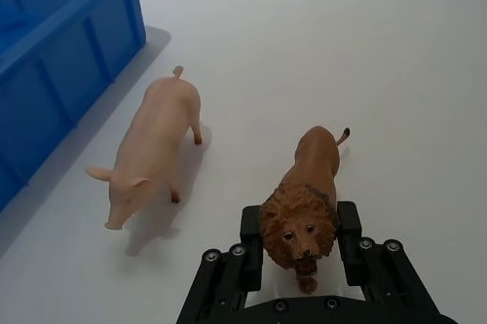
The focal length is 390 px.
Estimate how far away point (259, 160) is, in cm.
24.2
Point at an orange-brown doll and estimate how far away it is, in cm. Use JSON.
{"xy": [297, 216], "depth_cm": 15.1}
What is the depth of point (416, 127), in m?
0.275
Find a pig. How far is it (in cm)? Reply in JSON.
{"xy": [148, 153], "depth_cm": 18.3}
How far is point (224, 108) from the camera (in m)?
0.274
